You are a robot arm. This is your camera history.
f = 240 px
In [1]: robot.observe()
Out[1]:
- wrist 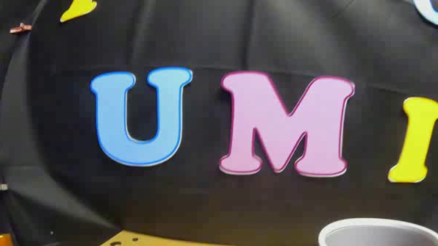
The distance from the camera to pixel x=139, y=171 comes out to 28.0 inches.
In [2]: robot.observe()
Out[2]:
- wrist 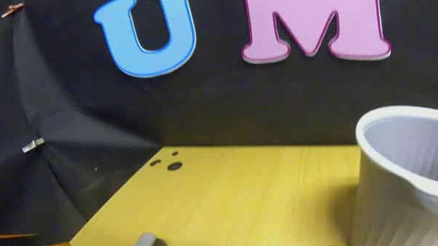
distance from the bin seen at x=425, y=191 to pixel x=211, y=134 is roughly 22.2 inches
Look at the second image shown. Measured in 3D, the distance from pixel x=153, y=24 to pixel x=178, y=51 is 4.0 inches.
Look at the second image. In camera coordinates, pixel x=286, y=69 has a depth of 19.0 inches.
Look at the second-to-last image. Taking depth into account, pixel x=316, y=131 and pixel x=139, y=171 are 21.8 inches apart.
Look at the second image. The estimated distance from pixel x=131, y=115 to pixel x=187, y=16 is 15.2 inches.
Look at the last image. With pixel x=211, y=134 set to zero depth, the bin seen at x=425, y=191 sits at -21.0 inches.
